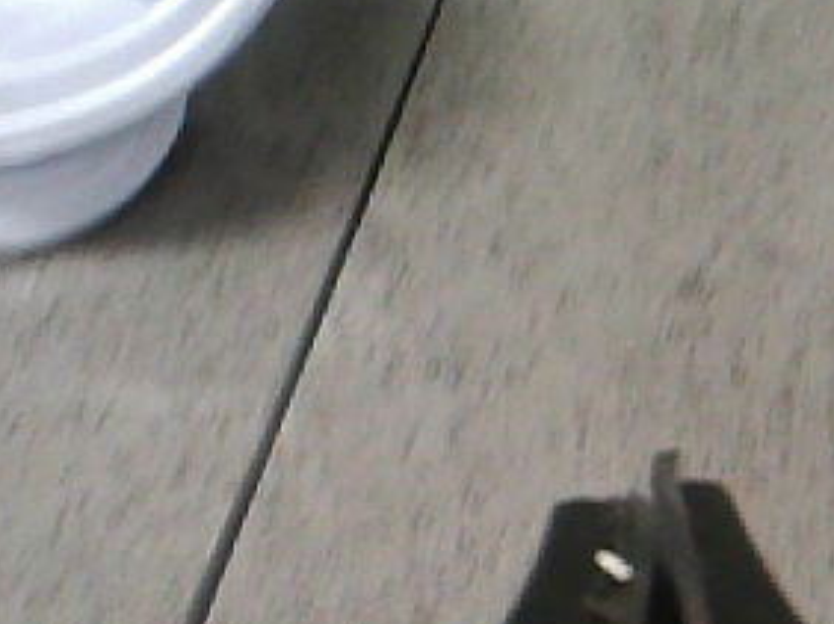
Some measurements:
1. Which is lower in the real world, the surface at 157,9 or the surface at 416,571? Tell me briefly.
The surface at 416,571 is lower.
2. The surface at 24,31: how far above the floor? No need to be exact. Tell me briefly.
Its height is 6 cm.
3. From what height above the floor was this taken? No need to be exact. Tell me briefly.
The camera is at 26 cm.
